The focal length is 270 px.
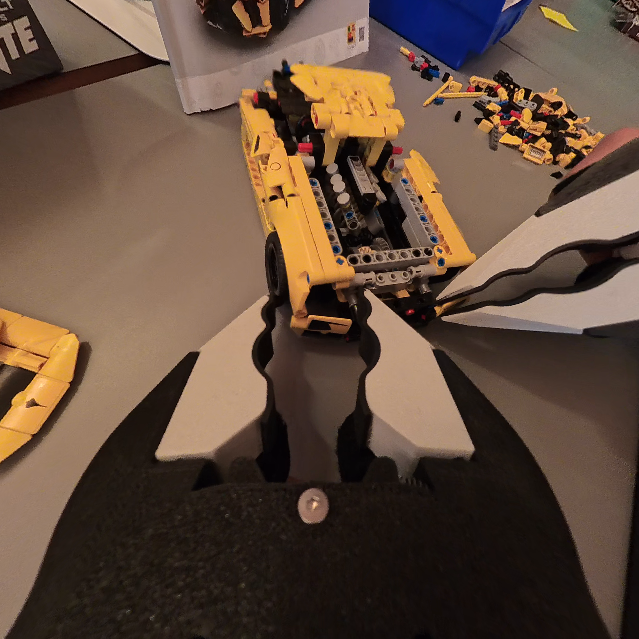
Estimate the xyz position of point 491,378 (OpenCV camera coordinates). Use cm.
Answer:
(12.1, 4.1, 18.9)

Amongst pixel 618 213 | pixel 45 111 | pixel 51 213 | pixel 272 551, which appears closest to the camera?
pixel 272 551

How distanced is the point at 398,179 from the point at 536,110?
12.64 inches

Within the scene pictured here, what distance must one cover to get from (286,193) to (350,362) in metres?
0.11

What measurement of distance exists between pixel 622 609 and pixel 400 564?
0.22 meters

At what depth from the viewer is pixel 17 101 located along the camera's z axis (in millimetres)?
196

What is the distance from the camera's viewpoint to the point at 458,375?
3.28 inches

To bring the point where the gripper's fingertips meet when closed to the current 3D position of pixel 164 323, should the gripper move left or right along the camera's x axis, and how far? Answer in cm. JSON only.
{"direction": "left", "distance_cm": 9.0}

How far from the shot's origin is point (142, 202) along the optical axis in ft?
0.61

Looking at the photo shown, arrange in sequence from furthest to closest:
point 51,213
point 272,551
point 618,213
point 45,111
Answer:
point 45,111, point 51,213, point 618,213, point 272,551

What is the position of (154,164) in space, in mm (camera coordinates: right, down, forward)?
(-123, -115, 200)

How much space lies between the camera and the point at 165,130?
21.6cm

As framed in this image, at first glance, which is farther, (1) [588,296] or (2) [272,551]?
(1) [588,296]

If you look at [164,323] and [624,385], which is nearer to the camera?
[164,323]

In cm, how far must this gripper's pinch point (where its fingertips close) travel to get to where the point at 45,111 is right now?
24.9

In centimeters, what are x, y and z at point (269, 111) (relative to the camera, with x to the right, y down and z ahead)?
(-3.3, -13.6, 17.5)

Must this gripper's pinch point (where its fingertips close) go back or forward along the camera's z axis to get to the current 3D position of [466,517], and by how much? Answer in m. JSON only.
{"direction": "back", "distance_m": 0.104}

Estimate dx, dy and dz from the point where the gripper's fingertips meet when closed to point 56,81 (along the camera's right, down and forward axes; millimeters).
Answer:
(-207, -173, 59)

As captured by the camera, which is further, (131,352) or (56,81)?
(56,81)

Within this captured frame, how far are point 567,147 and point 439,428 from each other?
1.490ft

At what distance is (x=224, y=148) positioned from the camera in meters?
0.22

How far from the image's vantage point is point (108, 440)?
64 mm

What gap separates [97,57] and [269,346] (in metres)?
0.32

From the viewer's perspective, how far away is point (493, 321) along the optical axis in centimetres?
15.1

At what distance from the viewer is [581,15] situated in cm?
65.0

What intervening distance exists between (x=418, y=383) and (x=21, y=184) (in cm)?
26.0

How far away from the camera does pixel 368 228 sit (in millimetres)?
165
